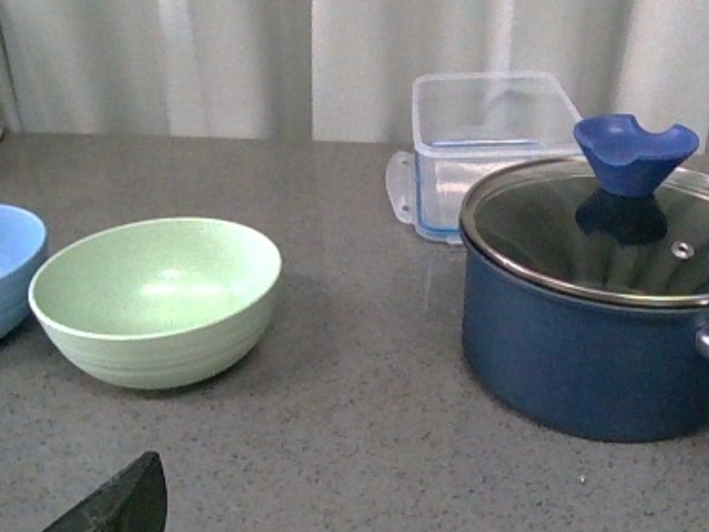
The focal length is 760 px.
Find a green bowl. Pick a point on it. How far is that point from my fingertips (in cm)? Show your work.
Where the fingertips would meet: pixel (461, 473), depth: about 10.0 cm
Green bowl: pixel (154, 304), depth: about 47.2 cm
Forward = object depth - fingertip depth = 47.2 - 10.0 = 37.2 cm
Right of the fingertips: about -16.2 cm
Down from the fingertips: about -2.2 cm
Straight-line distance = sqrt(forward^2 + right^2 + down^2) = sqrt(37.2^2 + (-16.2)^2 + (-2.2)^2) = 40.6 cm
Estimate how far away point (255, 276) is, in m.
0.455
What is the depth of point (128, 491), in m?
0.088
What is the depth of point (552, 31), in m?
0.706
